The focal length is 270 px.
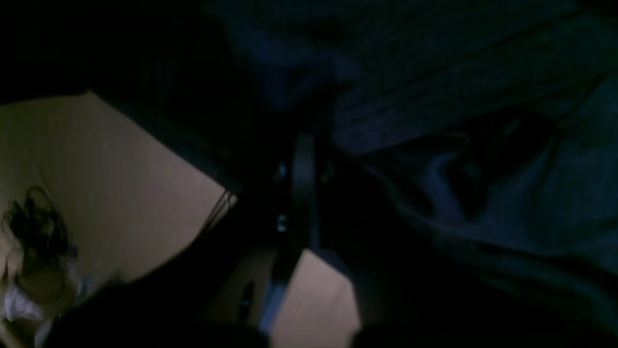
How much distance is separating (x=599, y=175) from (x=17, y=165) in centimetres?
213.3

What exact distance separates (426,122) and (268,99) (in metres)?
0.073

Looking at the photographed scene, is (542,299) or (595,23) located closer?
(595,23)

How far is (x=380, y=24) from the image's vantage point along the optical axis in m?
0.105

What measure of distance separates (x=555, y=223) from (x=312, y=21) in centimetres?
13.4

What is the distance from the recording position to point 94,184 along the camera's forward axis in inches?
51.79

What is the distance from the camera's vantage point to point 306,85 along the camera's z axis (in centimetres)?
12.1

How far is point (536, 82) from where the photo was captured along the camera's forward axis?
99 mm

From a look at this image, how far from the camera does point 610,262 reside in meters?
0.112

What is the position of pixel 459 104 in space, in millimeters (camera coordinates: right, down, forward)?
(62, -29, 108)

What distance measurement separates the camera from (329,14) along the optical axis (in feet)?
0.353

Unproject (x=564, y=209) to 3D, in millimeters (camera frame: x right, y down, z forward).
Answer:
(106, 14, 109)

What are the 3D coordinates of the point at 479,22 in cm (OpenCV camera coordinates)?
(6.3, -5.6, 9.7)

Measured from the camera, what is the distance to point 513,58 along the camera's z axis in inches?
3.87

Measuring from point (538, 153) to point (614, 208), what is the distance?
40 mm

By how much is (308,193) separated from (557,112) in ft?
0.332

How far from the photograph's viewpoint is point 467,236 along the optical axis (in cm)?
11.9

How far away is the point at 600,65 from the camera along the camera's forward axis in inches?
3.66

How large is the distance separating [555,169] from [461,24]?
69mm
